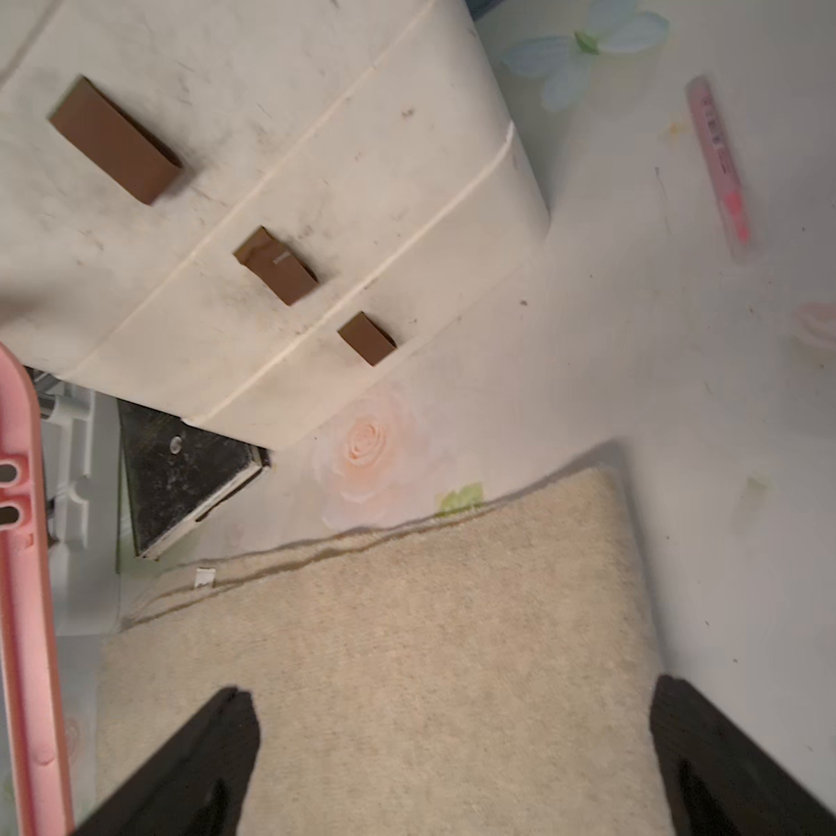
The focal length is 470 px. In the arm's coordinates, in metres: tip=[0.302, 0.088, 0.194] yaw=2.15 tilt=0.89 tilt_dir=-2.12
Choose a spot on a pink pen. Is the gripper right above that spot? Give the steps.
Pink pen: at (729, 193)
Going straight down, the gripper lands at: (596, 644)
Offset right in the picture ≈ 0.094 m
Offset up in the picture ≈ 0.231 m
Picture right, in the arm's axes = (cos(yaw), sin(yaw)) = (cos(2.15), sin(2.15)) = (-0.547, 0.837)
Picture up, in the arm's axes = (-sin(yaw), cos(yaw)) = (-0.837, -0.547)
Move = offset right × picture right + offset up × picture up = 0.094 × (-0.547, 0.837) + 0.231 × (-0.837, -0.547) = (-0.245, -0.048) m
New position = tip + move = (0.302, 0.088) + (-0.245, -0.048) = (0.057, 0.040) m
Length of the move = √((-0.245)² + (-0.048)²) = 0.250 m
Lined up (within 0.02 m)? 0.250 ≥ 0.02, so no
